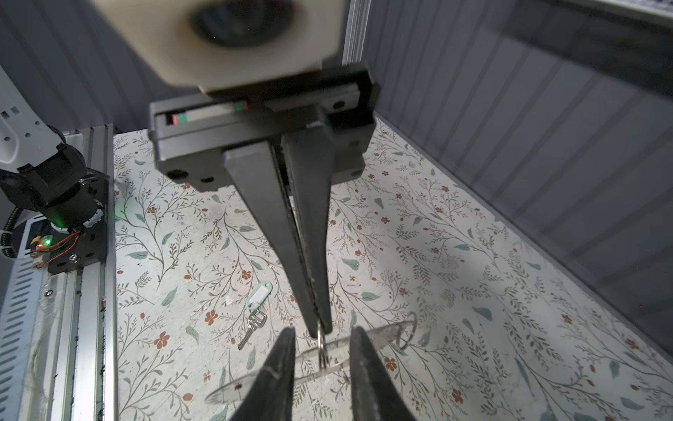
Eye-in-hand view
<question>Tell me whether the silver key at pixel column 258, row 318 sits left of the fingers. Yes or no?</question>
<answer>Yes.</answer>
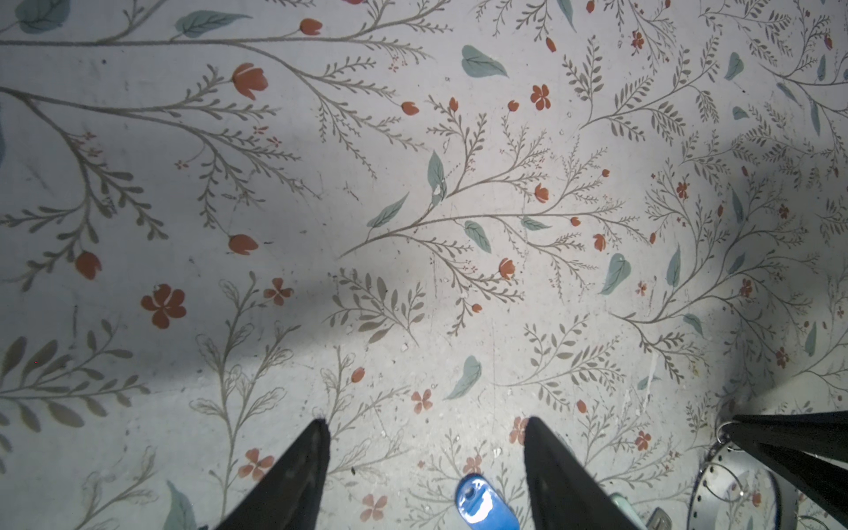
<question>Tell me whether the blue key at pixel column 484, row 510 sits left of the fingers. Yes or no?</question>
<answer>No.</answer>
